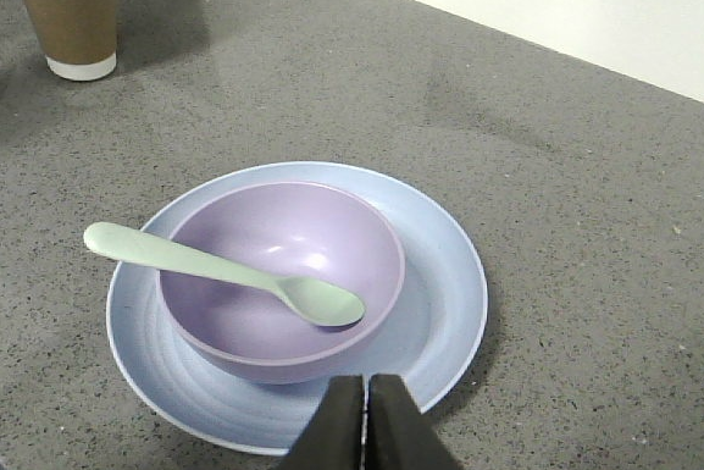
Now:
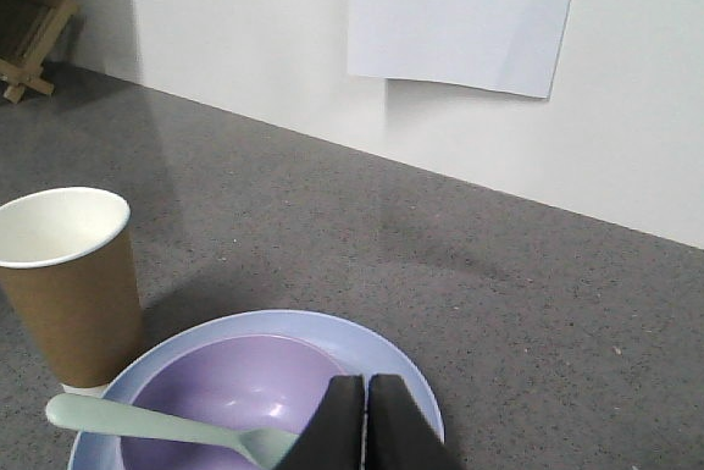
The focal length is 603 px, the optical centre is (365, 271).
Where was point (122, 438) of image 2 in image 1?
[162, 272]
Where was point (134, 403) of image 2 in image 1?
[174, 239]
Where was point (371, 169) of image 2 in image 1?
[424, 21]
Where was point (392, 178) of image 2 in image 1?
[446, 33]
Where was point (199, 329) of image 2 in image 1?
[238, 174]
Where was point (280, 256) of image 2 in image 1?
[322, 109]
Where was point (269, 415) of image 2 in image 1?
[309, 265]
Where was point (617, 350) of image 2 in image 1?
[677, 230]
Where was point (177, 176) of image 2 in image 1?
[214, 16]
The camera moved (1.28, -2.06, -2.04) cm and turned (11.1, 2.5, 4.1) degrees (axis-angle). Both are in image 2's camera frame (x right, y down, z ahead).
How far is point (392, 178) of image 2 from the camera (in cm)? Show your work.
In image 1: (446, 33)
Lens distortion: small
Corrected for the turn = (446, 33) rotated by (-11.1, -2.5, -4.1) degrees = (403, 157)
Parallax in y = 157 - 178 = -21 px
Pixels from centre = 157 - 271 = -114 px
Depth = (focal length * move down - pixels from centre * move ahead) / parallax = (603 * (-2.06) - (-114) * (-2.04)) / (-21) = (-1242.18 - 232.56) / (-21) = -1474.74 / (-21) = 70.2 cm
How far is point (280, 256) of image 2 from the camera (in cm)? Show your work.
In image 1: (322, 109)
Lens distortion: small
Corrected for the turn = (322, 109) rotated by (-11.1, -2.5, -4.1) degrees = (290, 233)
Parallax in y = 233 - 256 = -23 px
Pixels from centre = 233 - 271 = -38 px
Depth = (focal length * move down - pixels from centre * move ahead) / parallax = (603 * (-2.06) - (-38) * (-2.04)) / (-23) = (-1242.18 - 77.52) / (-23) = -1319.7 / (-23) = 57.4 cm
